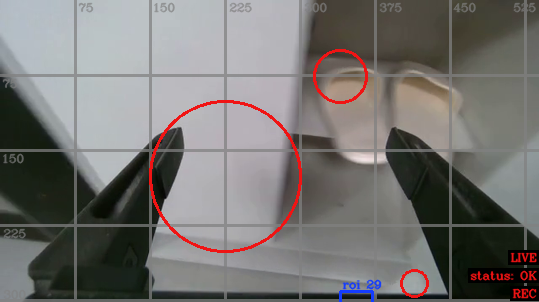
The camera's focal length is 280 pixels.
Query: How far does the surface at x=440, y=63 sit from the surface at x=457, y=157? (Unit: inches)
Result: 7.6
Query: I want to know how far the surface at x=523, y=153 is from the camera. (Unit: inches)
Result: 12.1
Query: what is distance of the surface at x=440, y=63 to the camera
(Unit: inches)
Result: 19.7
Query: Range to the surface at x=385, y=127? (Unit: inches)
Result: 15.0
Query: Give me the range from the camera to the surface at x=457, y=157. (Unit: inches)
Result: 16.2
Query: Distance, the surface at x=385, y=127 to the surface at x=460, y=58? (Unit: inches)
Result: 7.9
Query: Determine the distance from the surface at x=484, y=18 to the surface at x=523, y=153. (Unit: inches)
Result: 8.8
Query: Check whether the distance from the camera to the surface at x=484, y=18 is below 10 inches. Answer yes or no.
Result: No
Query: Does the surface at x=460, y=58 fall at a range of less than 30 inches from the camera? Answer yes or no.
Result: Yes
